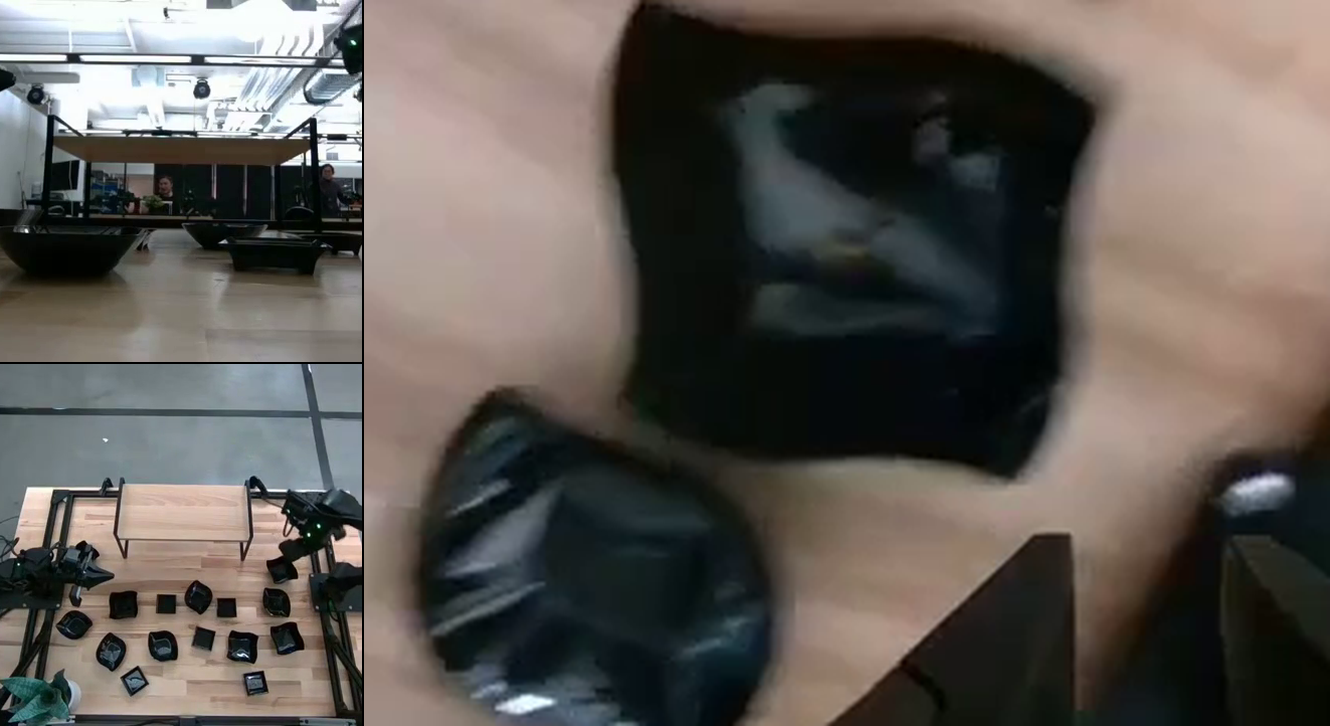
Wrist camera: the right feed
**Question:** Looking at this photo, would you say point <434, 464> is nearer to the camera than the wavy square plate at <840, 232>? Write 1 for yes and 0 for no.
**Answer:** 0

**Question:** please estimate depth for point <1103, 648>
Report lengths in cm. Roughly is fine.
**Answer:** Around 27cm

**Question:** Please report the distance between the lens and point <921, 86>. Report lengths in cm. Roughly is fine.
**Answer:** Around 20cm

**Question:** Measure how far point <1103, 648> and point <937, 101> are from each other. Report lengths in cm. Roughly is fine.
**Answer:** Around 16cm

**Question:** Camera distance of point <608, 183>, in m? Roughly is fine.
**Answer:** Around 0.24m

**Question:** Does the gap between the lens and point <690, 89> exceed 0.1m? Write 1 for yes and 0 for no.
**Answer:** 1

